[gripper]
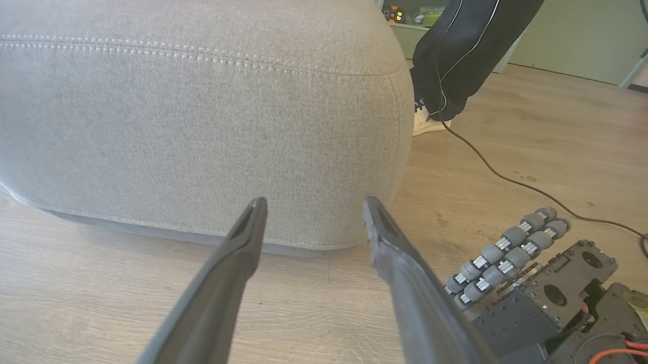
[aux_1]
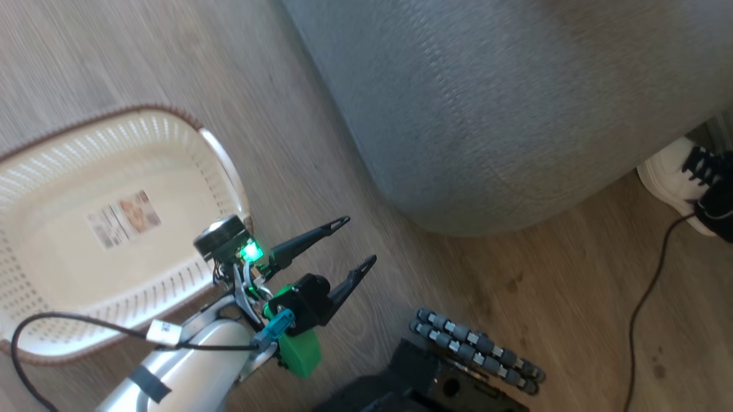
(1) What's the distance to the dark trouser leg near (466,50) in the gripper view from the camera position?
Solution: 65.6 cm
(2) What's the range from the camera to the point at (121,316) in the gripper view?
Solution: 34.6 cm
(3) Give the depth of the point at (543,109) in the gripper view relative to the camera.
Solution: 115.8 cm
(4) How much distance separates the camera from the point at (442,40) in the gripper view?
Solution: 67.9 cm
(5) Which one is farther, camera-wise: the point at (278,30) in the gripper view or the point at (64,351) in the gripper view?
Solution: the point at (64,351) in the gripper view
